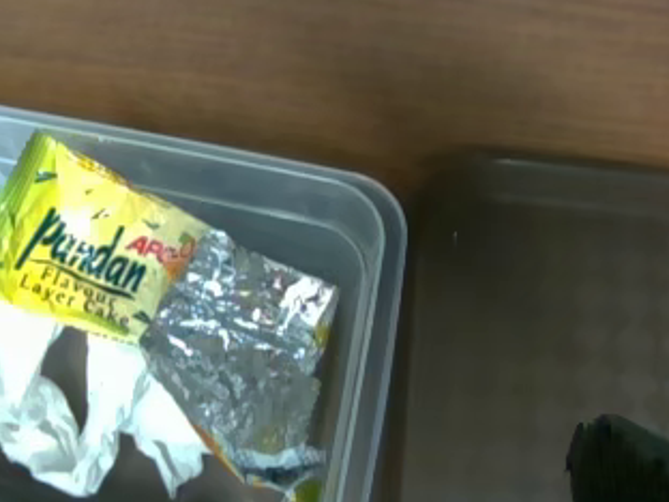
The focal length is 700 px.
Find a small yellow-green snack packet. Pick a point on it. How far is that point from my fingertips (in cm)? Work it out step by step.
Where the fingertips would meet: at (234, 457), depth ≈ 9.5 cm
Small yellow-green snack packet: at (80, 252), depth ≈ 24.1 cm
Forward = object depth - fingertip depth = 24.1 - 9.5 = 14.6 cm
Right of the fingertips ≈ -5.5 cm
Down from the fingertips ≈ -2.0 cm
Straight-line distance = sqrt(forward^2 + right^2 + down^2) = sqrt(14.6^2 + (-5.5)^2 + (-2.0)^2) = 15.7 cm
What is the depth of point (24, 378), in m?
0.261
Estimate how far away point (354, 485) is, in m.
0.218
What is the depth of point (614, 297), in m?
0.298
